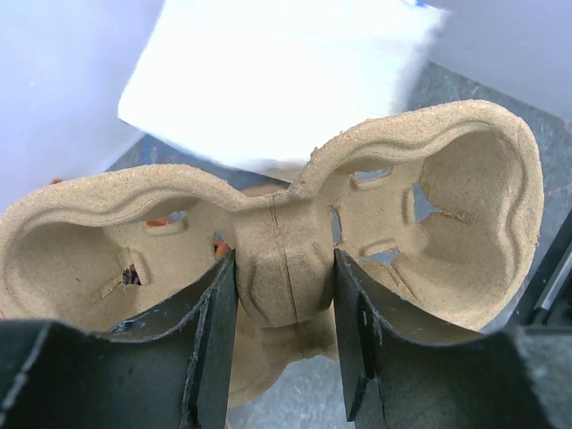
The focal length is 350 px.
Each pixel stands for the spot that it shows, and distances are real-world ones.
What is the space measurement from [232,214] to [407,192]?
89 mm

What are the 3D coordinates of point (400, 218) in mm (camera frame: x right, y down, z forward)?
(54, 1, 174)

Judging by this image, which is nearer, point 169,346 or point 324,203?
point 169,346

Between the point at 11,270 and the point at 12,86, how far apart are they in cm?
51.6

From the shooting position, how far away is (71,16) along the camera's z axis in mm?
500

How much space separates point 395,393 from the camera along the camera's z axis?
0.063m

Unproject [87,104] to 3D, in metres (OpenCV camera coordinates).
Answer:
(-0.347, -0.190, 0.589)

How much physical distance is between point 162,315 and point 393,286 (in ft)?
0.385

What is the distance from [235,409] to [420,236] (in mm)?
423

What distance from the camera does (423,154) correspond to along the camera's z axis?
12.3cm

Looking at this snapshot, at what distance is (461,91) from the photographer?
66.5cm

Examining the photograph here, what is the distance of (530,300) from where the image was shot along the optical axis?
503 millimetres

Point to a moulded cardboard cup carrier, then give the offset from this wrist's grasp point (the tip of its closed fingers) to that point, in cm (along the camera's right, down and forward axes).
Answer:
(447, 205), offset (7.4, -2.4, 1.2)

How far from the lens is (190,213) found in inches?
5.95

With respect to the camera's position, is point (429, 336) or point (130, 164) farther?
point (130, 164)

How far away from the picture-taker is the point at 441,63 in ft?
2.290

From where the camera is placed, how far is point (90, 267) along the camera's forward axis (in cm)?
14.6

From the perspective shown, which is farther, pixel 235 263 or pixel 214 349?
pixel 235 263
